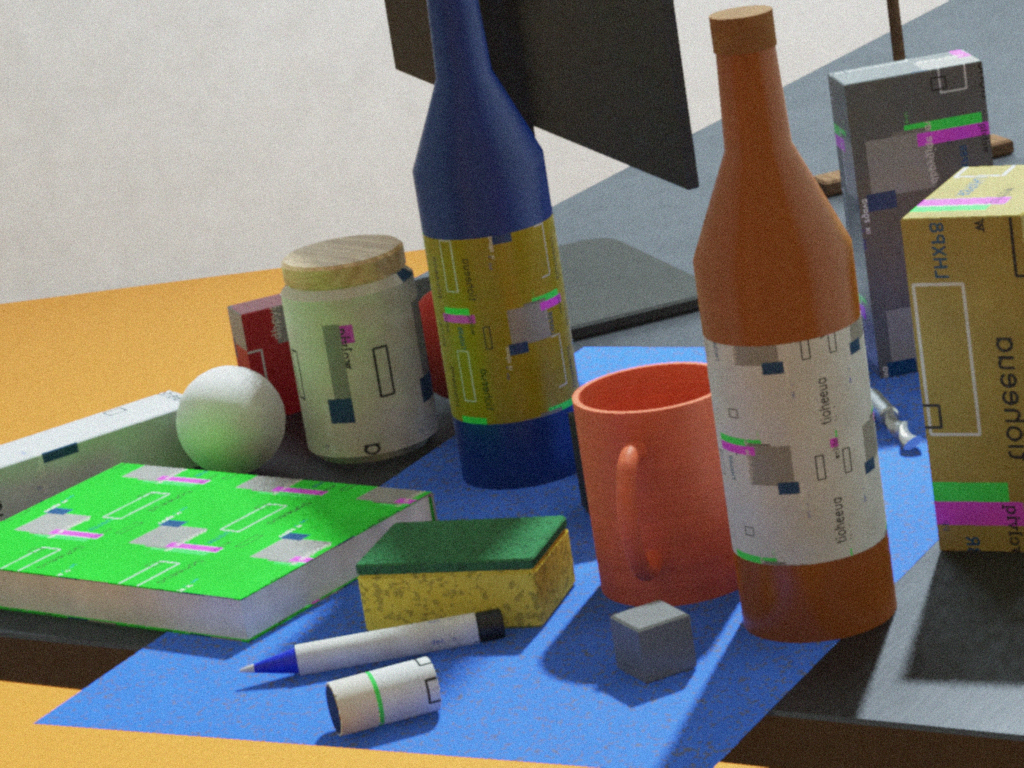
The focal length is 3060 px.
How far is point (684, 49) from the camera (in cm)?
506.0
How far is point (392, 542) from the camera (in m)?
1.589
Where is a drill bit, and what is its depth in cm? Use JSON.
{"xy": [893, 421], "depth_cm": 175.0}
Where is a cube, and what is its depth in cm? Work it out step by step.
Position in the image: (653, 641)
Edges: (614, 647), (692, 635)
Apparent size = √((692 − 614)² + (647 − 635)²) = 79 px
Physical size ≈ 3.9 cm
Distance from the camera = focal length × physical size ÷ apparent size = 3060 × 3.9 ÷ 79 = 151.1 cm
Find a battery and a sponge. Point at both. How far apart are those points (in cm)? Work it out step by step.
Battery: pixel (383, 696), depth ≈ 144.1 cm
Sponge: pixel (467, 571), depth ≈ 154.7 cm
Offset in the image plane ≈ 6.5 cm
Depth offset = 154.7 − 144.1 = 10.6 cm
Straight-line distance = √(offset in the image plane² + depth offset²) = √(6.5² + 10.6²) = 12.4 cm
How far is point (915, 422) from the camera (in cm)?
177.0
